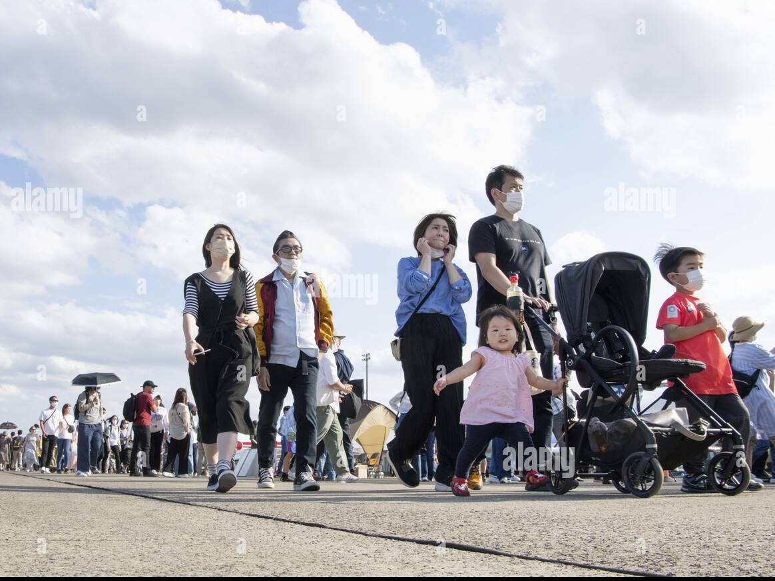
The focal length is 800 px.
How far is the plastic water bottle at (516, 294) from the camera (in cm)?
603.9
